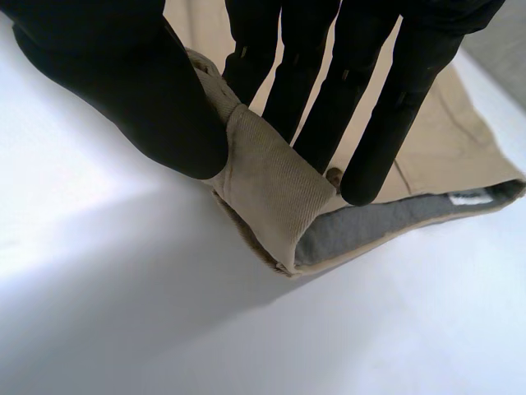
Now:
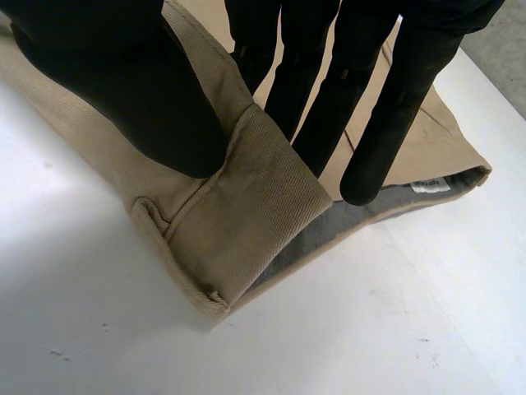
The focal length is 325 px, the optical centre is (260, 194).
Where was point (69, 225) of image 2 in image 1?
[26, 316]
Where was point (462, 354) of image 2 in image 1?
out of view
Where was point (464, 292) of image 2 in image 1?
[487, 357]
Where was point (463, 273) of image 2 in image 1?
[484, 333]
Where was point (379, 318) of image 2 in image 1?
out of view
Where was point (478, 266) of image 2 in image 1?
[502, 322]
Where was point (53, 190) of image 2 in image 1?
[12, 274]
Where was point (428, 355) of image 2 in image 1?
out of view
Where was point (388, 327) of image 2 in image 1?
out of view
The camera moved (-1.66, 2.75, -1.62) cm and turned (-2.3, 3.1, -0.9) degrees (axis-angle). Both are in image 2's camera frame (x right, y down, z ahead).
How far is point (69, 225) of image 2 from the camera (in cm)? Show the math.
Match in image 1: (26, 316)
Lens distortion: small
Corrected for the turn = (26, 316) rotated by (2.3, -3.1, 0.9) degrees = (0, 302)
Disparity in y = 302 - 225 = 77 px
Pixels from centre = 302 - 194 = 108 px
Depth = (focal length * move down - pixels from centre * move ahead) / disparity = (325 * 2.75 - 108 * (-1.62)) / 77 = (893.75 - (-174.96)) / 77 = 1068.71 / 77 = 13.9 cm
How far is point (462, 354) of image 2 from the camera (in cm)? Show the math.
Match in image 1: out of view, so can't triangulate
Estimated depth: about 20.7 cm
